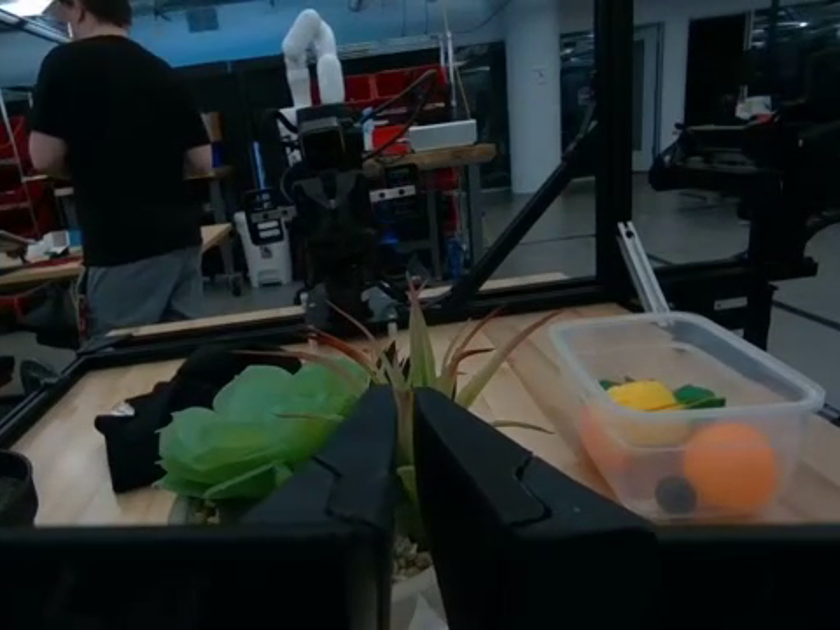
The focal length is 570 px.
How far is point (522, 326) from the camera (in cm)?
74.1
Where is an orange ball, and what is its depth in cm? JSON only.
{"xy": [728, 452], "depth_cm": 32.2}
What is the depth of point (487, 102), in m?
4.847
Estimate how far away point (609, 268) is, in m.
0.788
